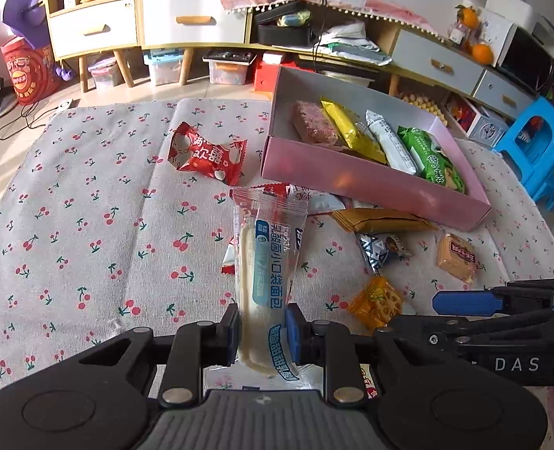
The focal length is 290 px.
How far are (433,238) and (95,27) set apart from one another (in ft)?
3.82

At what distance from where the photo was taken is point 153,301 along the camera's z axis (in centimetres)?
18.7

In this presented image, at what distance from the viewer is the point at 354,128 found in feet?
0.92

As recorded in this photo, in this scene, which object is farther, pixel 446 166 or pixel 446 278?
pixel 446 166

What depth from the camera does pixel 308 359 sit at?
0.318 ft

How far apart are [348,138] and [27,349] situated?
0.34 meters

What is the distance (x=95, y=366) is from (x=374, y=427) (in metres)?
0.07

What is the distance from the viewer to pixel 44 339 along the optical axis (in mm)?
149

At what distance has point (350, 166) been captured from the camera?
23.7cm

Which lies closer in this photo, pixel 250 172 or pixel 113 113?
pixel 250 172

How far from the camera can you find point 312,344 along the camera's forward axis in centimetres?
9.7

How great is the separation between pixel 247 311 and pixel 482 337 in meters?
0.11

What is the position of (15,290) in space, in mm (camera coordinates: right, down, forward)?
(-218, 51, 163)

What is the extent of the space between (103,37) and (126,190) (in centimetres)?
95.5

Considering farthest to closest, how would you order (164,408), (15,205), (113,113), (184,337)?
(113,113)
(15,205)
(184,337)
(164,408)

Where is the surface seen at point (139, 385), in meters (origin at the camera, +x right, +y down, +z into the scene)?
(-0.039, 0.045, 0.067)

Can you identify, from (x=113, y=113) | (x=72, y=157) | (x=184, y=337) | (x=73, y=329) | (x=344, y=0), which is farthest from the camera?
(x=344, y=0)

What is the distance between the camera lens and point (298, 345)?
10.0 cm

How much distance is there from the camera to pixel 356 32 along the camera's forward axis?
886 millimetres

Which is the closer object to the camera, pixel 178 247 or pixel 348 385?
pixel 348 385

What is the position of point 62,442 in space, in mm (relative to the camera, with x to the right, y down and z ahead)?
(-41, 41, 32)

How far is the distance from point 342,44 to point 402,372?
108.9cm

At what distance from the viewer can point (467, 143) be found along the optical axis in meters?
0.43
